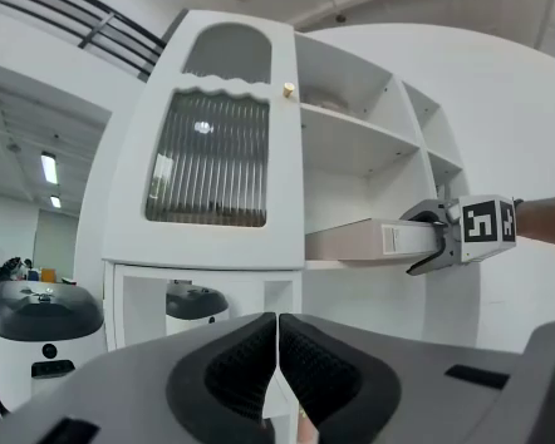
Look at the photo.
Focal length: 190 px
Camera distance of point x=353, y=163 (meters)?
0.570 meters
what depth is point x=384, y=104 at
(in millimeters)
572 millimeters
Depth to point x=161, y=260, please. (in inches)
9.0 inches
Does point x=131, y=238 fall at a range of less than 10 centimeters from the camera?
nope
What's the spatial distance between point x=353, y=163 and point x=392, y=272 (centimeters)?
49.1 centimeters
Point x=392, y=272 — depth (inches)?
28.3 inches
